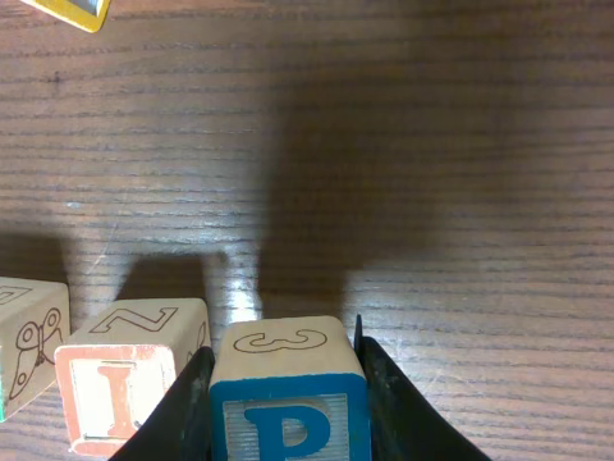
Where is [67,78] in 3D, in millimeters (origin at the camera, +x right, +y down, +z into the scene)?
(-67, -42, 110)

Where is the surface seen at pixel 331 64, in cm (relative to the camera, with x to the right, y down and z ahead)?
(0.6, -4.3, 10.8)

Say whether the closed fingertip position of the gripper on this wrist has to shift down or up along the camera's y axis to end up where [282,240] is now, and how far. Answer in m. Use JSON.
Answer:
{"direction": "up", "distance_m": 0.032}

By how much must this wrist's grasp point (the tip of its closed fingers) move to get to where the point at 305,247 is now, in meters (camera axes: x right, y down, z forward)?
(0.006, -0.030, 0.023)

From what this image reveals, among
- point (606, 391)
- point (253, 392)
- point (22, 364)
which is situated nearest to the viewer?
point (253, 392)

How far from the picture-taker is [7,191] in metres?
0.117

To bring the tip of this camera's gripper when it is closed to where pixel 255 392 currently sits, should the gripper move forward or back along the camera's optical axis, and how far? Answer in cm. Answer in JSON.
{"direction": "back", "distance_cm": 1.9}

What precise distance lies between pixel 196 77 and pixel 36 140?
0.051m

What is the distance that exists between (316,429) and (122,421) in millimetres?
51

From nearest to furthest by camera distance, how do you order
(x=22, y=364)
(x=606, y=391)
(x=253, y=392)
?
(x=253, y=392)
(x=22, y=364)
(x=606, y=391)

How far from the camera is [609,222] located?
114mm

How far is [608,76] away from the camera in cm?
10.7

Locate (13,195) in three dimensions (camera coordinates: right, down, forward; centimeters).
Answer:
(-8.8, -1.1, 11.8)

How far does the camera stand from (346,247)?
118mm

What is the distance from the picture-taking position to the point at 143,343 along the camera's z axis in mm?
95

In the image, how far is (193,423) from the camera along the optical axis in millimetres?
66

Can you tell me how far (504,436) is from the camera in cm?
12.8

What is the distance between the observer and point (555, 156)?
11.1 centimetres

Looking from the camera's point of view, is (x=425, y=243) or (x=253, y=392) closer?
(x=253, y=392)

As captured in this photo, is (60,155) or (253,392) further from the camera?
(60,155)

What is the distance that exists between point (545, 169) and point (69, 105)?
0.130 m

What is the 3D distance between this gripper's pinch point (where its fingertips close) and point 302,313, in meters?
0.030

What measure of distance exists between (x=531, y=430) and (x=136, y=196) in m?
0.135

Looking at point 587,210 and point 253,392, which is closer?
point 253,392

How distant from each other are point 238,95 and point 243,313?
62 millimetres

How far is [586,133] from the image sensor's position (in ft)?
0.360
